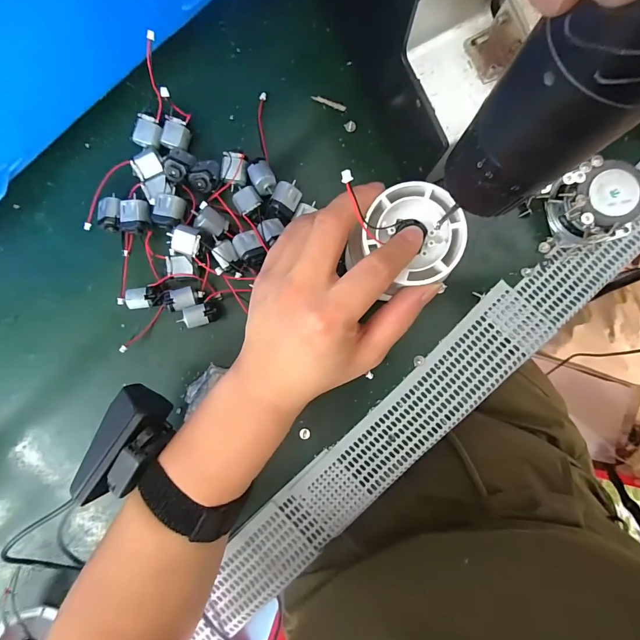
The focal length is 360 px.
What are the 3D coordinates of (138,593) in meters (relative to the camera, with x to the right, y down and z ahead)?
(-0.101, 0.152, 0.200)

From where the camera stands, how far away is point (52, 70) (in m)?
0.23

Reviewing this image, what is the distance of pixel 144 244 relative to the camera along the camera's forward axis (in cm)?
27.1

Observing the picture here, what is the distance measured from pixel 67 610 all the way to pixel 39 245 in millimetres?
251

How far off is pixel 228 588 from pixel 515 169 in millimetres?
332

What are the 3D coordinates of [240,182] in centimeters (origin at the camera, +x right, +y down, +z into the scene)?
(-5.9, -10.3, 26.4)

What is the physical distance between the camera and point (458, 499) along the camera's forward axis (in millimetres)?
289

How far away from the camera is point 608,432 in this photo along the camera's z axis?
2.742 feet

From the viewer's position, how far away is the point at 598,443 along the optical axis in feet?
2.85

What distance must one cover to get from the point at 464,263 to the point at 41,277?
33.3 centimetres

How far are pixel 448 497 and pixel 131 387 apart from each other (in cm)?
25.5

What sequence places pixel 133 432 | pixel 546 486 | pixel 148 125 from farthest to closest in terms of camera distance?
pixel 546 486, pixel 148 125, pixel 133 432

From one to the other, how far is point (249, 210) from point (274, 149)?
5.6 cm

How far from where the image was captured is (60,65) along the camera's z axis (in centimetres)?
22.5

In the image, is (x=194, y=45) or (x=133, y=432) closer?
(x=133, y=432)

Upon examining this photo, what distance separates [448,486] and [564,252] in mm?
203

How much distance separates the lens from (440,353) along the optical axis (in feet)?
0.89

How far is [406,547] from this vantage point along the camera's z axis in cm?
21.1

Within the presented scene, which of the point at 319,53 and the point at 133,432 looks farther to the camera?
the point at 319,53

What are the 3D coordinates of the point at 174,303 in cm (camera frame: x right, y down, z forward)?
(-10.6, -1.2, 25.9)

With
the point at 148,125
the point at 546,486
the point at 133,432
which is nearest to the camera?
the point at 133,432

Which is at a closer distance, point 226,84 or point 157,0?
point 157,0

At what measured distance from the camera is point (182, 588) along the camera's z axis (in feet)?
0.70
